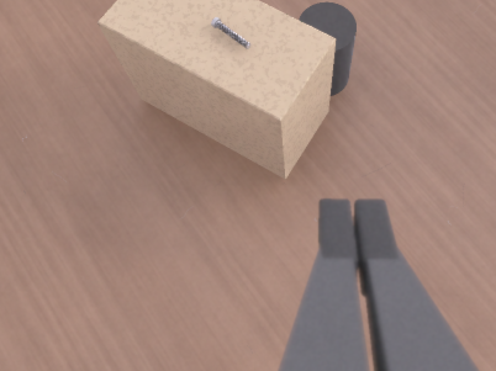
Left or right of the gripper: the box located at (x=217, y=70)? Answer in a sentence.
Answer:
Measured against the claw, the box located at (x=217, y=70) lies left.
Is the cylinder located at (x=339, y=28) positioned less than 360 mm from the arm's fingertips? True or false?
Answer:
True.
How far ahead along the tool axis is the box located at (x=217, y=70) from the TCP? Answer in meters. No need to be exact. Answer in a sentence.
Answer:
The axial distance from the jaws to the box located at (x=217, y=70) is 0.18 m.
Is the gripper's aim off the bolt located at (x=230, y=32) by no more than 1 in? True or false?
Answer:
False.
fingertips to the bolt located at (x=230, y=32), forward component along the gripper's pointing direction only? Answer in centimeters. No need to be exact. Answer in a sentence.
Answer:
Along the gripper's pointing direction, the bolt located at (x=230, y=32) lies ahead of the fingertips by 19 cm.
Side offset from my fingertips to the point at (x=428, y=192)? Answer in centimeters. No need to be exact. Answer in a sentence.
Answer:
The arm's lateral step to align the jaws with the point at (x=428, y=192) is 7 cm right.
